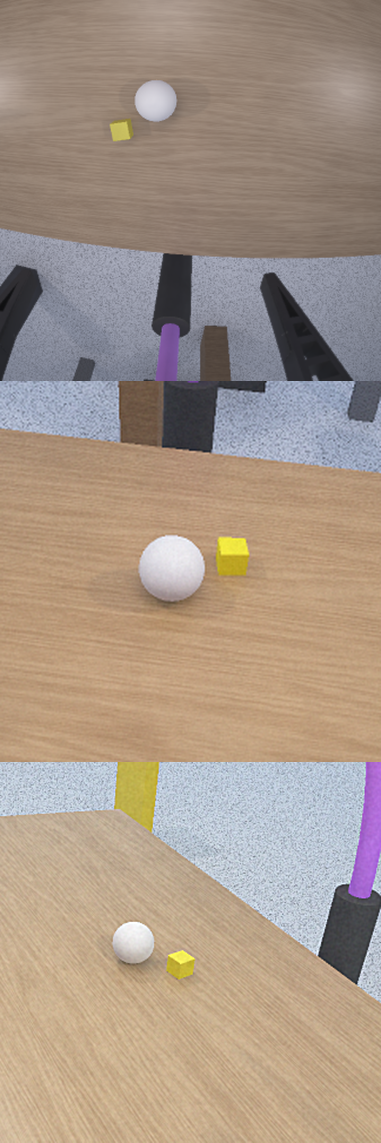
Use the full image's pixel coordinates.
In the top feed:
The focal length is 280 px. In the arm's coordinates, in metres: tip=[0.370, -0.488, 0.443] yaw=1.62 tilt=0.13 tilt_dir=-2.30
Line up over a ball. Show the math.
Ball: at (155, 101)
Where the gripper would land: (181, 114)
Gap right in the image ≈ -0.032 m
Gap up in the image ≈ 0.028 m
Image right, in the arm's axes = (cos(yaw), sin(yaw)) = (cos(1.62), sin(1.62)) = (-0.049, 0.999)
Image up, in the arm's axes = (-sin(yaw), cos(yaw)) = (-0.999, -0.049)
Move = gap right × image right + gap up × image up = -0.032 × (-0.049, 0.999) + 0.028 × (-0.999, -0.049) = (-0.026, -0.033) m
Goal = tip + move = (0.370, -0.488) + (-0.026, -0.033) = (0.344, -0.521) m
Distance to move = √((-0.026)² + (-0.033)²) = 0.042 m
Already lined up (within 0.02 m)? 0.042 ≥ 0.02, so no
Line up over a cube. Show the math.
Cube: at (121, 129)
Where the gripper would land: (181, 114)
Gap right in the image ≈ -0.088 m
Gap up in the image ≈ -0.019 m
Image right, in the arm's axes = (cos(yaw), sin(yaw)) = (cos(1.62), sin(1.62)) = (-0.049, 0.999)
Image up, in the arm's axes = (-sin(yaw), cos(yaw)) = (-0.999, -0.049)
Move = gap right × image right + gap up × image up = -0.088 × (-0.049, 0.999) + (-0.019) × (-0.999, -0.049) = (0.023, -0.087) m
Goal = tip + move = (0.370, -0.488) + (0.023, -0.087) = (0.393, -0.575) m
Distance to move = √(0.023² + (-0.087)²) = 0.090 m
Already lined up (within 0.02 m)? 0.090 ≥ 0.02, so no
